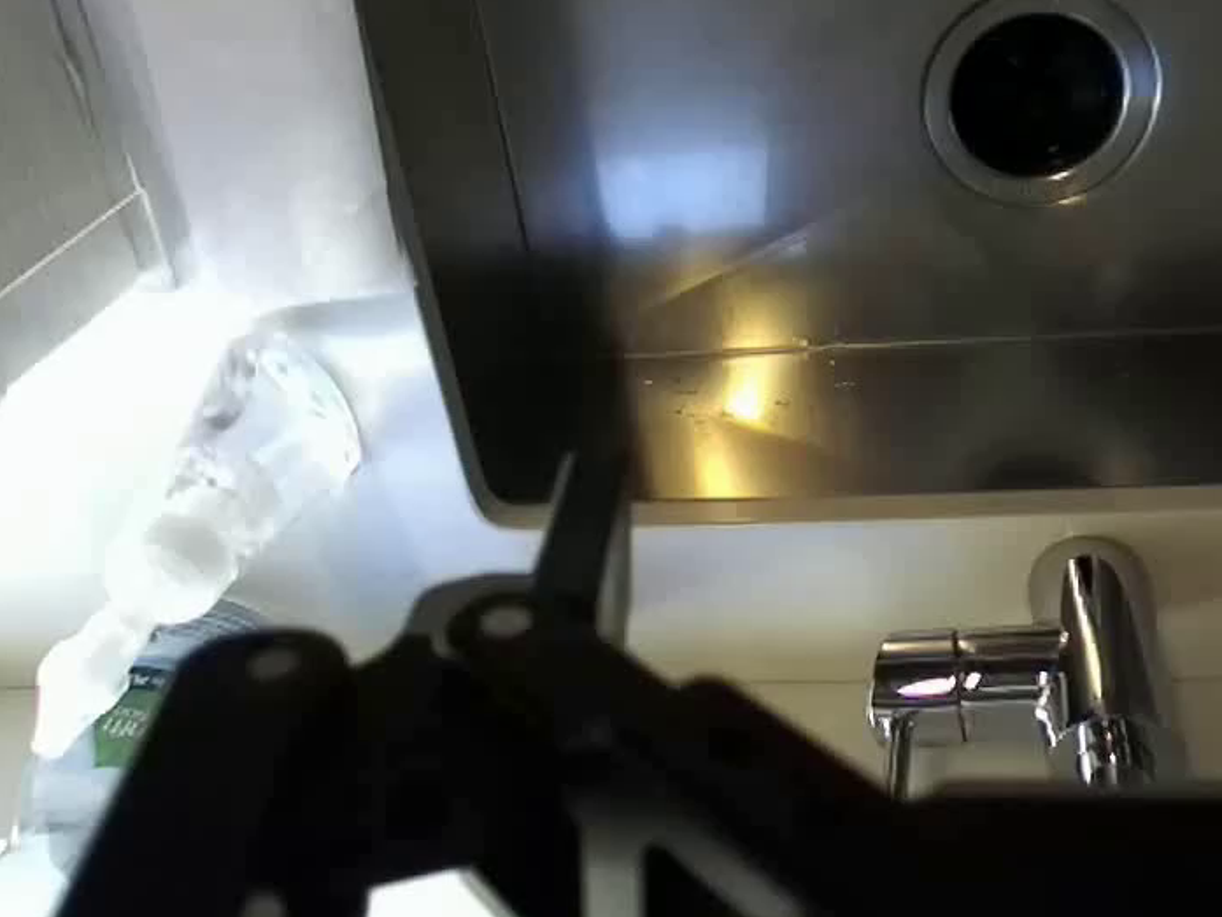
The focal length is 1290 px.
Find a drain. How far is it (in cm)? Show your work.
Pixel: (1045, 67)
Opposite edges: (924, 94), (1156, 94)
Apparent span = 1156 − 924 = 232 px
Physical span ≈ 11.7 cm
Depth = focal length × physical span ÷ apparent span = 1290 × 11.7 ÷ 232 = 65.1 cm
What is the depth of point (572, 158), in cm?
70.6
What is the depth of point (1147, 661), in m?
0.531
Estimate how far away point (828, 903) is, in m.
0.075
